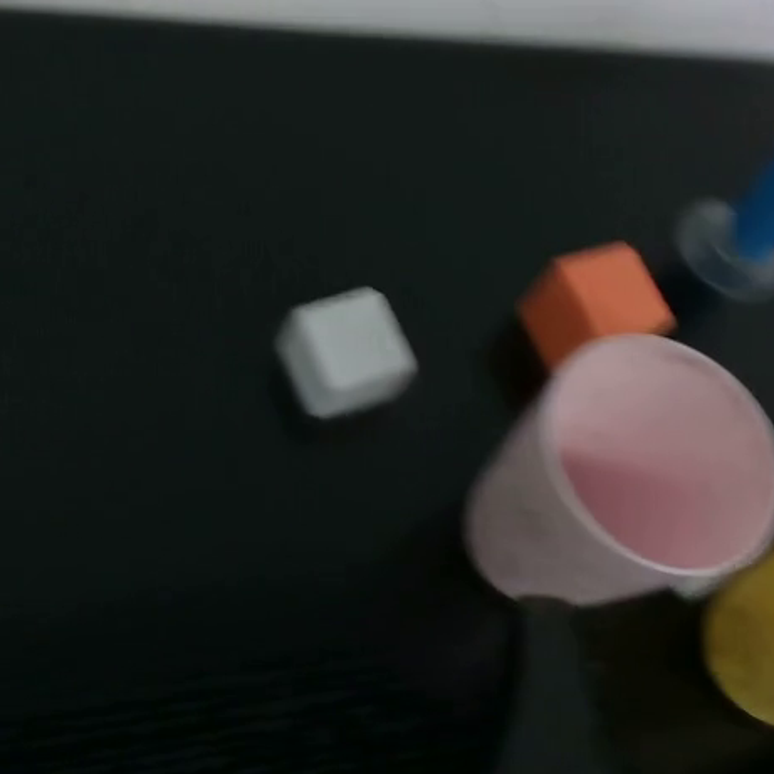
Q1. how wide would u say the white cube is
Round it. Tell me briefly.
A1. Edge to edge, the white cube spans 2 in.

Q2. Give me the range from the camera to the white cube. Round it. Use a full sentence.
A2. From the look of it, the white cube is 15 in from the camera.

Q3. Camera-to-pink cup range? Round it. Use a full sentence.
A3. The camera is separated from the pink cup by 14 in.

